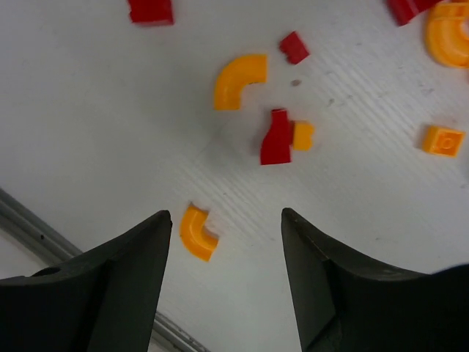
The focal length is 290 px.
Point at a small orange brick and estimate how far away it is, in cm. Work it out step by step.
Position in the image: (442, 141)
Edge pixels: (440, 155), (446, 128)
Apparent span = √((446 − 440)² + (155 − 128)²) = 28 px
True span ≈ 1.6 cm
Distance from the camera = focal length × true span / apparent span = 290 × 1.6 / 28 = 16.6 cm
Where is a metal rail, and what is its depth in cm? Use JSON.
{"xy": [18, 221], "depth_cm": 22.9}
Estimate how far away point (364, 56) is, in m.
0.167
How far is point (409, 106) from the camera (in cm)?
17.4
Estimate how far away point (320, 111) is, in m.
0.180
